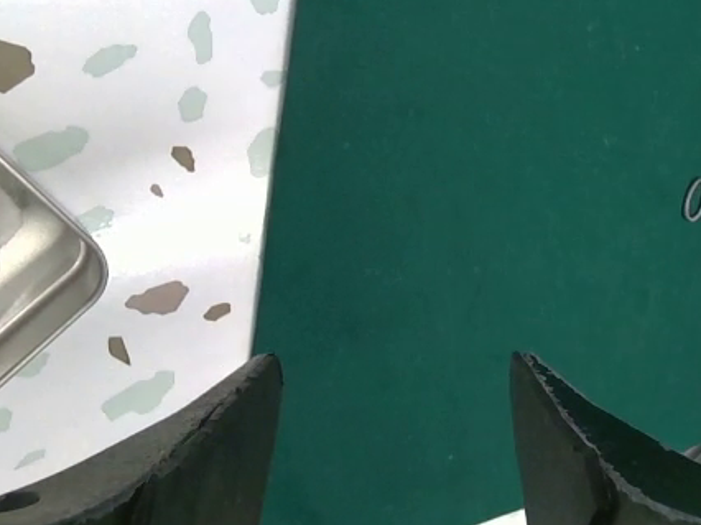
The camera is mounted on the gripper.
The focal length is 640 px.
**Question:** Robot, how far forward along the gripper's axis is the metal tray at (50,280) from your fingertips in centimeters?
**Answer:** 4.8 centimetres

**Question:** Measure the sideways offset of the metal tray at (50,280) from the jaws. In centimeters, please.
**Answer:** left 11.2 centimetres

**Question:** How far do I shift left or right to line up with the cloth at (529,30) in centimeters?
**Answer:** right 5.4 centimetres

